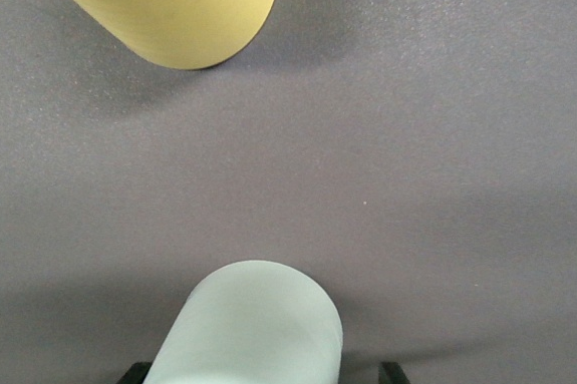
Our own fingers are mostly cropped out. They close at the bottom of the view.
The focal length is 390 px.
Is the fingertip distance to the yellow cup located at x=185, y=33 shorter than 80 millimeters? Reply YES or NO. NO
